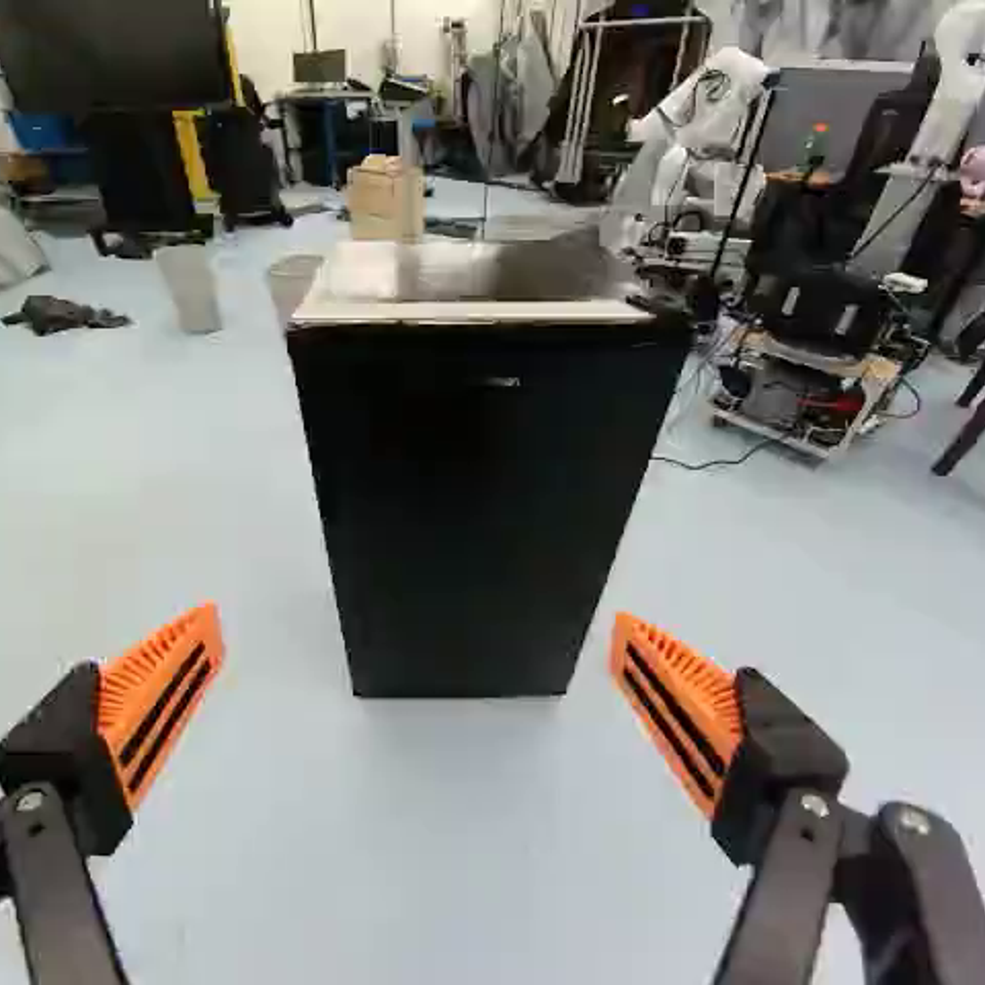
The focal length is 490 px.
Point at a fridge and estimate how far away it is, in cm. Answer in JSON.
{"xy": [489, 503], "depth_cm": 71.6}
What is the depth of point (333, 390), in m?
0.60
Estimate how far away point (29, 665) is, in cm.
112.4
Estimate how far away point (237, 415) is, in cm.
200.6
